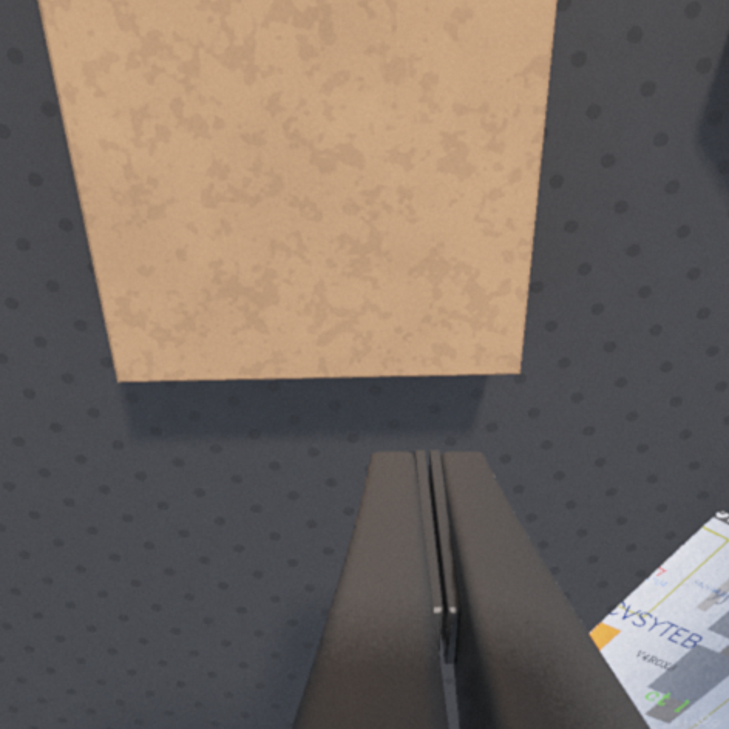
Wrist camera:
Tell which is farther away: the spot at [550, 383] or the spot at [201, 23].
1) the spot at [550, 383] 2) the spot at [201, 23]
1)
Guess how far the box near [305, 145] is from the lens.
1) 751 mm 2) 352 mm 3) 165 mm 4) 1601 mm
3)
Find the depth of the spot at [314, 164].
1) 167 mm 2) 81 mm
1)
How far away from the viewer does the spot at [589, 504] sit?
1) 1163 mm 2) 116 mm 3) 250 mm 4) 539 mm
3)
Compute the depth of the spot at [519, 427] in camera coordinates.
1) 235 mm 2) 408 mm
1)
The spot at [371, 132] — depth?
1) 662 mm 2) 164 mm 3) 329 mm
2)
